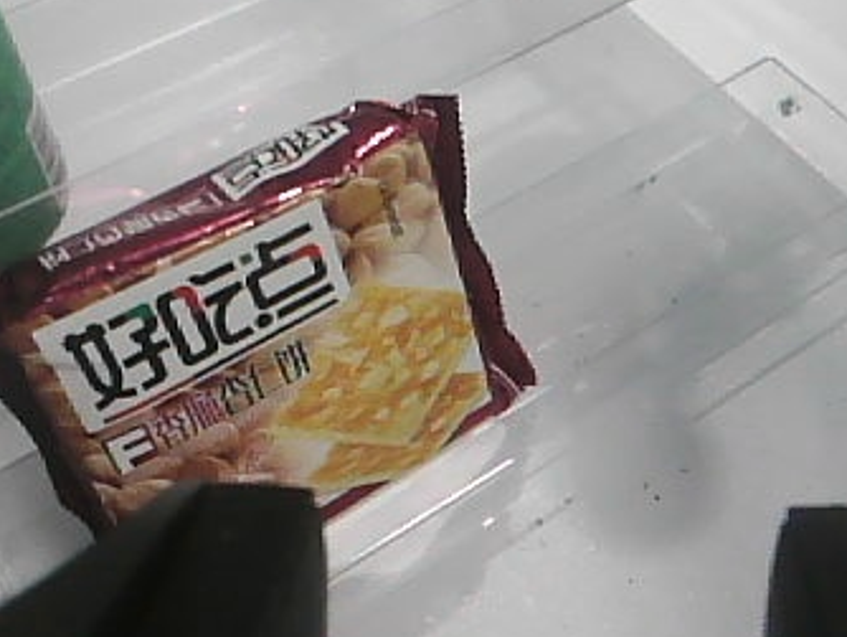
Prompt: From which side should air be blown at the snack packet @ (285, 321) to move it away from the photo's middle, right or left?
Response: right

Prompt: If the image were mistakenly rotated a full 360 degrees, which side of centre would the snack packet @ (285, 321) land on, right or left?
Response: left

